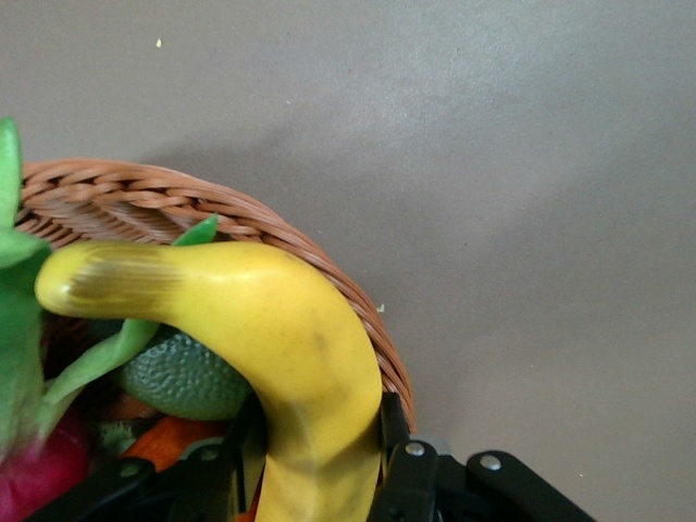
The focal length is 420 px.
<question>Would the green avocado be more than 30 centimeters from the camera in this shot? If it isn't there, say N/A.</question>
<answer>No</answer>
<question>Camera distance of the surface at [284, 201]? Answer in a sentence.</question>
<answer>The distance between the lens and the surface at [284, 201] is 21.3 centimeters.</answer>
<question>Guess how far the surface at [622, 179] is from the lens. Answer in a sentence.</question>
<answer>The range from the camera to the surface at [622, 179] is 22.1 centimeters.</answer>
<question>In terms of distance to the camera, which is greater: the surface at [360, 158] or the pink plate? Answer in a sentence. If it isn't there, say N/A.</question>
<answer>N/A</answer>
